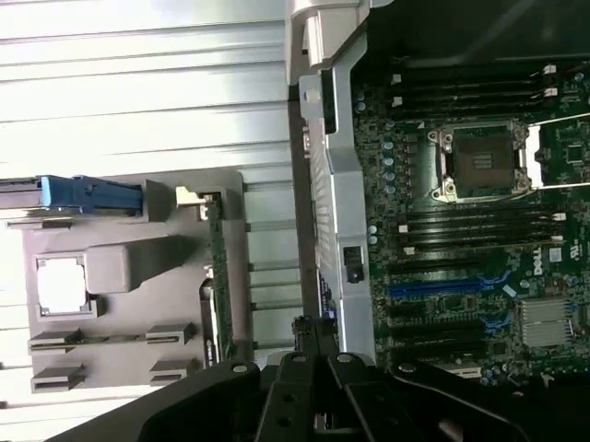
[INFO] the CPU socket est. width: 8.3 cm.
[INFO] the CPU socket depth value: 34.2 cm.
